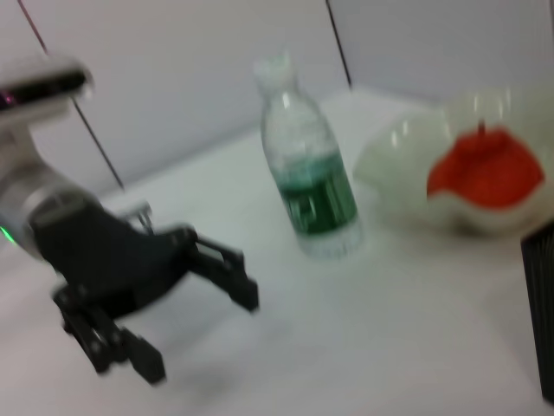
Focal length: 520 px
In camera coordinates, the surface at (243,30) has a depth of 780mm.
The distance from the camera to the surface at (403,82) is 727mm.
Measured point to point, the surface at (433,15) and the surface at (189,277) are 405mm apart.
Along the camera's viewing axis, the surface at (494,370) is 300mm out.
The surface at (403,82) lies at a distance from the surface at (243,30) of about 248mm.
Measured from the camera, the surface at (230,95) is 813mm away.
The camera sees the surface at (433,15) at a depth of 608mm.
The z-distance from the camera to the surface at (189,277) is 488mm.
